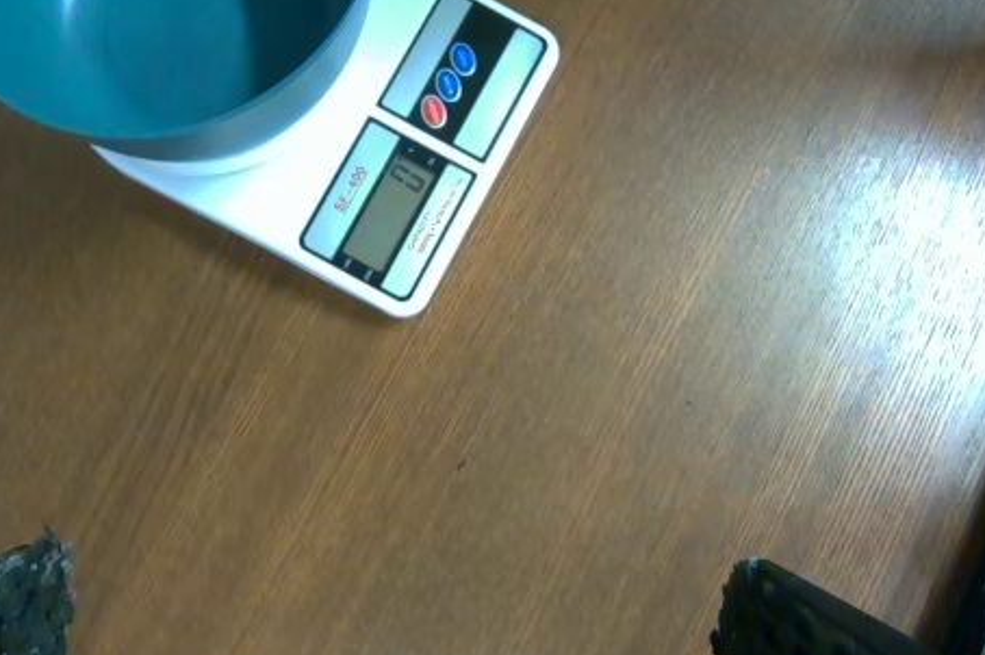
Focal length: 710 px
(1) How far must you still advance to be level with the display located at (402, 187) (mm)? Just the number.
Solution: 245
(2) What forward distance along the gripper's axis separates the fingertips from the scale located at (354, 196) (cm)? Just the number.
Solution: 24.1
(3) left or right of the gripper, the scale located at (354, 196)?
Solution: left
